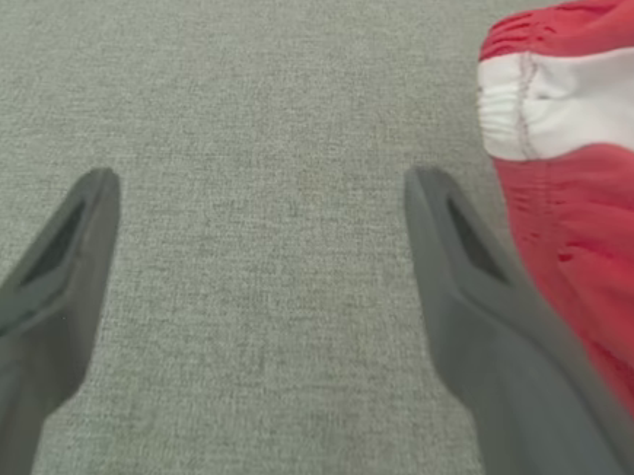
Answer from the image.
**What's the difference between how far pixel x=576, y=193 is and how far pixel x=15, y=386 is from the camera?
(A) 15 cm (B) 9 cm (C) 24 cm (D) 39 cm**
(B)

**What's the difference between how far pixel x=331, y=214 is and how far pixel x=544, y=376 is from the camera?
(A) 15 cm (B) 7 cm**
(A)

**What's the difference between how far pixel x=282, y=44 is and how far pixel x=621, y=332 is from the camera?
(A) 14 cm (B) 8 cm (C) 39 cm (D) 23 cm**
(A)

**I want to know how far pixel x=334, y=60 is from the camera.
(A) 13 cm (B) 29 cm (C) 6 cm (D) 3 cm**
(B)

**How far apart are pixel x=331, y=214 and pixel x=282, y=44 in real space, point to point?
(A) 11 cm (B) 23 cm**
(A)

